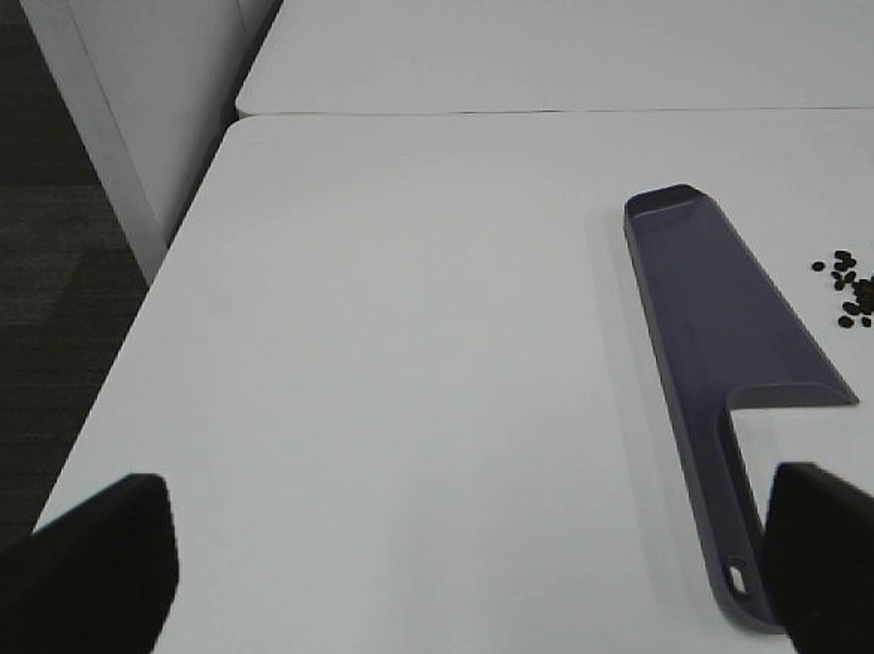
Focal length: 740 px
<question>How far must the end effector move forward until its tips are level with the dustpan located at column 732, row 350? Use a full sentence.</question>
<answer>The axial distance from the jaws to the dustpan located at column 732, row 350 is 32.0 centimeters.</answer>
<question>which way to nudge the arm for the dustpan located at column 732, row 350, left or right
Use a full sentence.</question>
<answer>The lateral correction needed for the dustpan located at column 732, row 350 is to the right.</answer>
